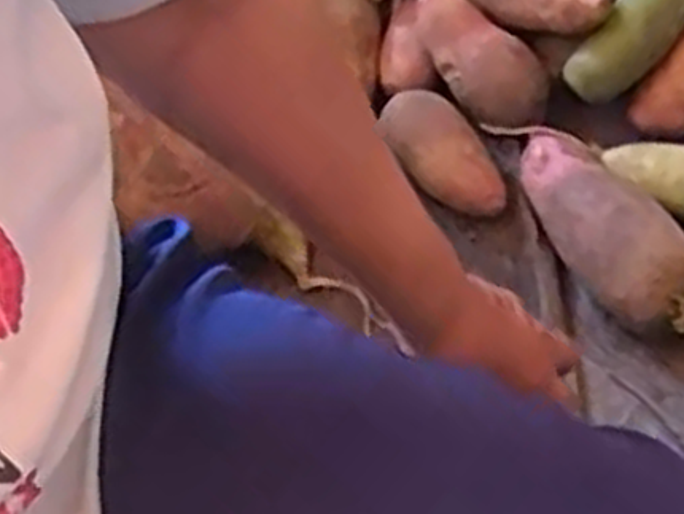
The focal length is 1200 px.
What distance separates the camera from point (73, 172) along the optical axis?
0.954ft

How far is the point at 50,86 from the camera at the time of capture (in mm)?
285

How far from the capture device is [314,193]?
51.3 cm

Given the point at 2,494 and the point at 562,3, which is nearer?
the point at 2,494

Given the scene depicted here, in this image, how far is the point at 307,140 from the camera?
496 millimetres

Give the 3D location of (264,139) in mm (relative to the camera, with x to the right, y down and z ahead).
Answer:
(-31, -48, 491)

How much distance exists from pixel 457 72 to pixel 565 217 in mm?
163

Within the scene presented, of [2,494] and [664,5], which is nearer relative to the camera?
[2,494]

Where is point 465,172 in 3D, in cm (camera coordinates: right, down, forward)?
(8.9, -6.1, 86.0)

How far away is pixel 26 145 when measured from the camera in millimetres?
277

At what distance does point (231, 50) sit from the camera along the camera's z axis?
455 mm

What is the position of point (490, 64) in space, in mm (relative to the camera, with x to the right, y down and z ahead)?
(112, -145, 898)

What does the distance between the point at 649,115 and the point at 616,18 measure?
0.091m

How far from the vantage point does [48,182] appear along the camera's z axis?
0.284 metres

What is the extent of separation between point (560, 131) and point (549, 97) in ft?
0.161

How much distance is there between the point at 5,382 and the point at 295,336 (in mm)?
131

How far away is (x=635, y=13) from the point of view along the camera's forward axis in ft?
2.814

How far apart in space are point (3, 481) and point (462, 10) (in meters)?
0.691

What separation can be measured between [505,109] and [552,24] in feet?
0.242

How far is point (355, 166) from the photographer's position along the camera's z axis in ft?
1.670
